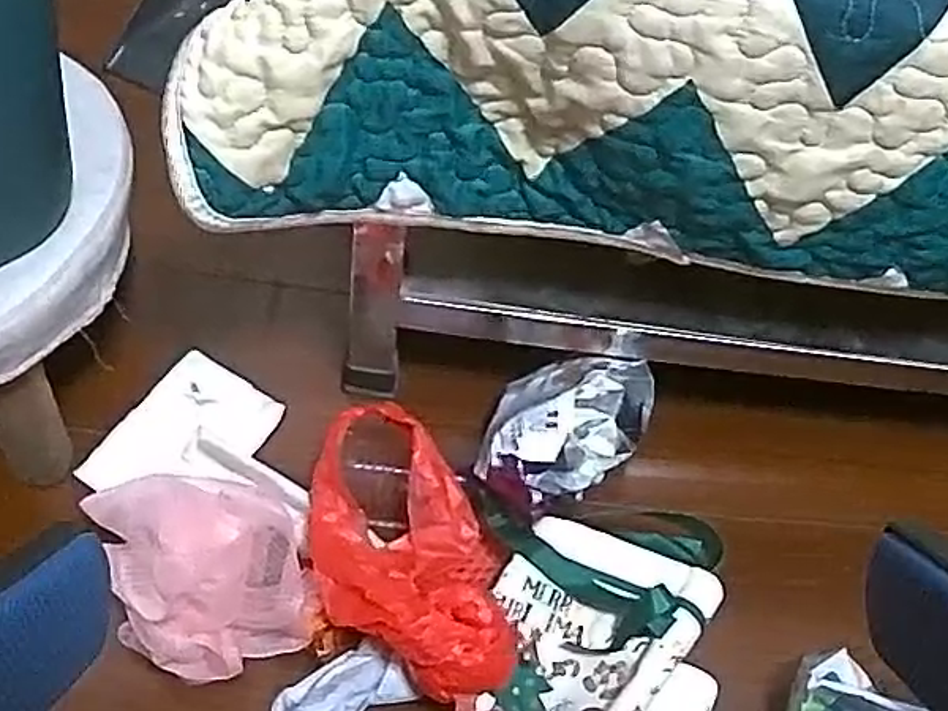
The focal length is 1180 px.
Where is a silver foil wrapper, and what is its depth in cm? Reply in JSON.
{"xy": [566, 422], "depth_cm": 67.9}
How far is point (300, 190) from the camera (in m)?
0.587
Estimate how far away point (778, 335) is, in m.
0.736
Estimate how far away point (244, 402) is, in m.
0.780
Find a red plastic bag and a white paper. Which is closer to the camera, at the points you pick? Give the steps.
Red plastic bag: at (400, 555), depth: about 66.8 cm
White paper: at (177, 422), depth: about 76.2 cm
Compare the depths: 66.8 < 76.2
Answer: red plastic bag
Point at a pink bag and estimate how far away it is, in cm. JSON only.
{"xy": [203, 572], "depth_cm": 62.5}
